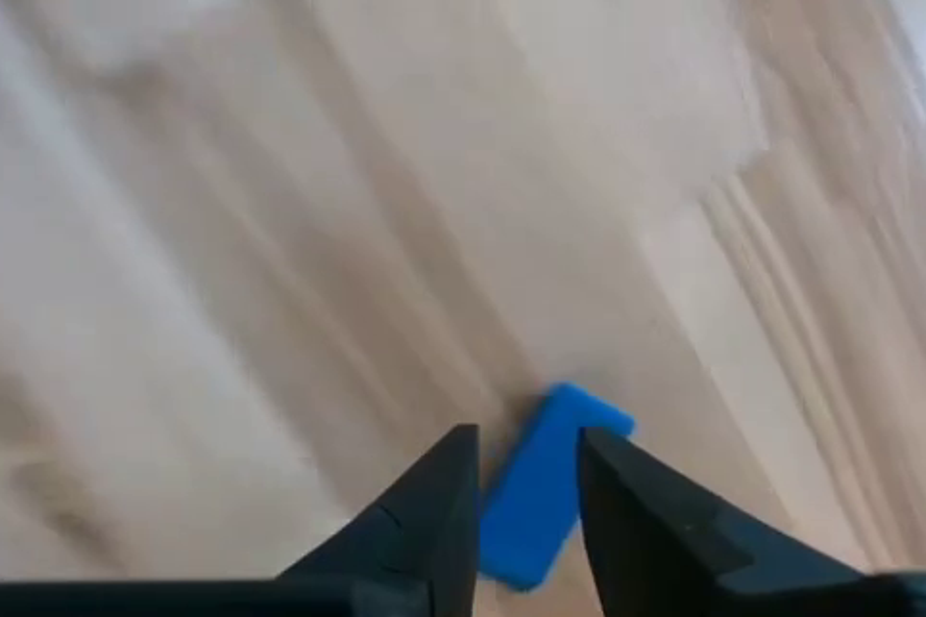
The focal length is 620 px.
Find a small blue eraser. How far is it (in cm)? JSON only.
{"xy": [531, 514], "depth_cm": 13.4}
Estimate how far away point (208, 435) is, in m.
0.135
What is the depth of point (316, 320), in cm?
13.4
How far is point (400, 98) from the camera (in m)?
0.130
